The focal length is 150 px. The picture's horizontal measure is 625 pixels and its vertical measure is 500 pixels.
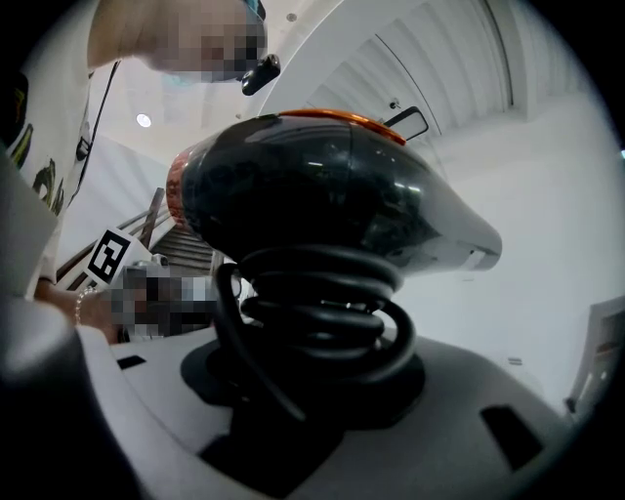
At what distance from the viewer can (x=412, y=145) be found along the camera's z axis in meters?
1.100

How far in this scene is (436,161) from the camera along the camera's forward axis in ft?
3.073

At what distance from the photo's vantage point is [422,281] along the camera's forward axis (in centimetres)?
96.5
